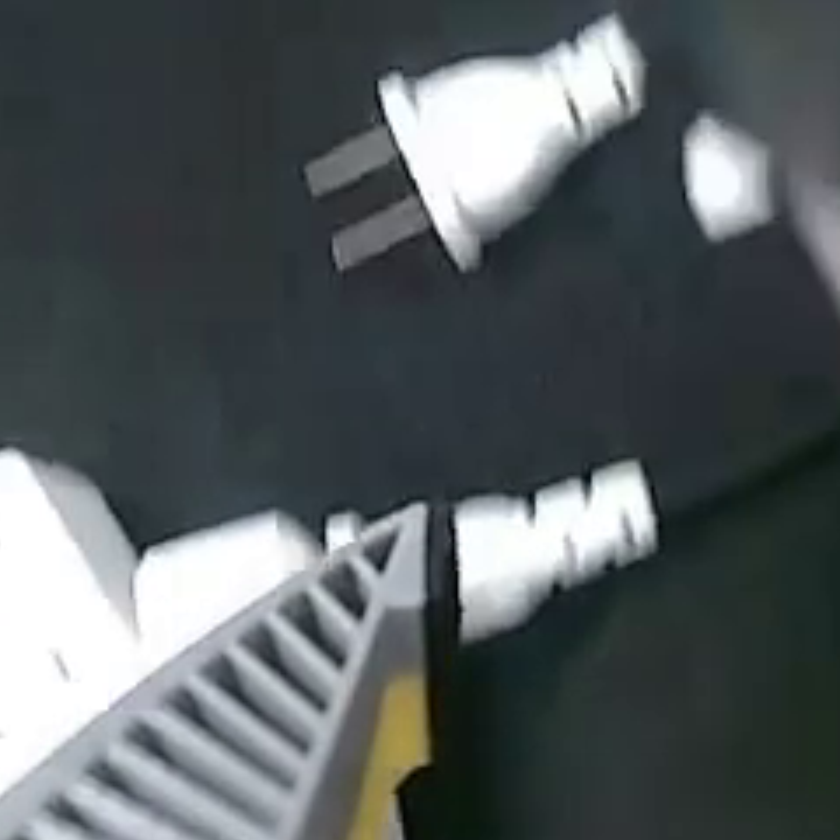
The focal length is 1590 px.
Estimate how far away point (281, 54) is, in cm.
25.3
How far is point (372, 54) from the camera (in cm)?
24.6
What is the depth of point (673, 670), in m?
0.195
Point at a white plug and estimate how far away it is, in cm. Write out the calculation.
Position in the image: (481, 134)
Edges: (335, 262), (588, 25)
Size in the image = √((588 − 335)² + (262 − 25)²) = 347 px
Physical size ≈ 5.1 cm
Distance from the camera = focal length × physical size / size in the image = 1590 × 5.1 / 347 = 23.4 cm
